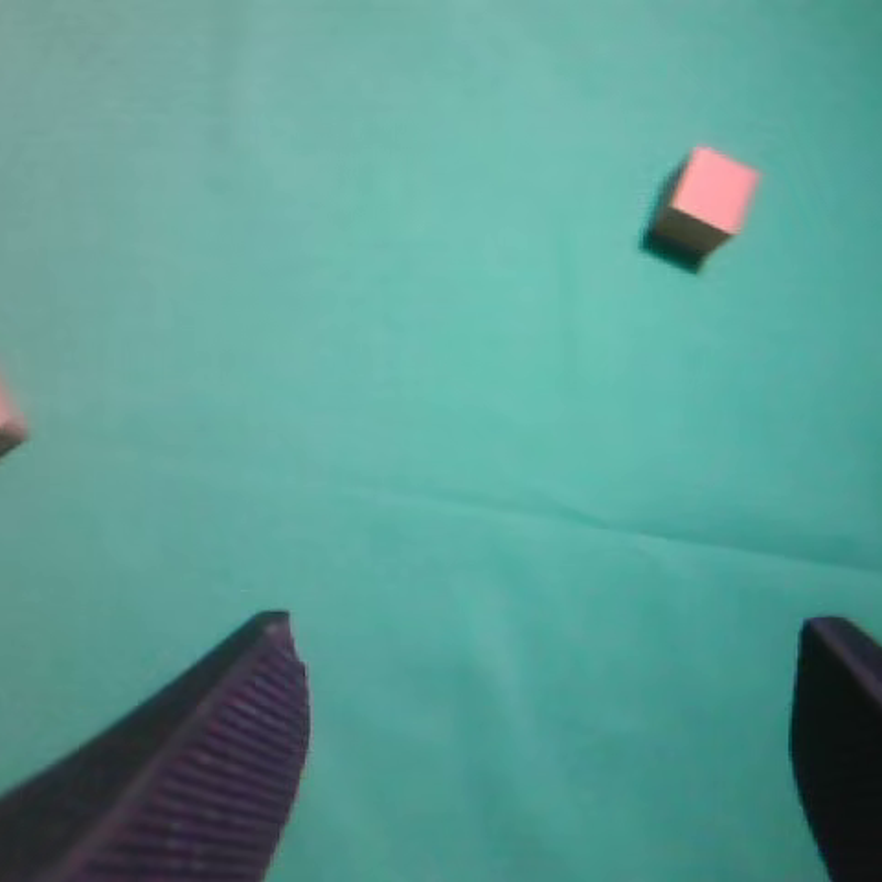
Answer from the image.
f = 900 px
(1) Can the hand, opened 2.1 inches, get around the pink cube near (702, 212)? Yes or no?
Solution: yes
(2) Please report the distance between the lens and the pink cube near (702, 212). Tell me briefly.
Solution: 14.9 inches from the camera.
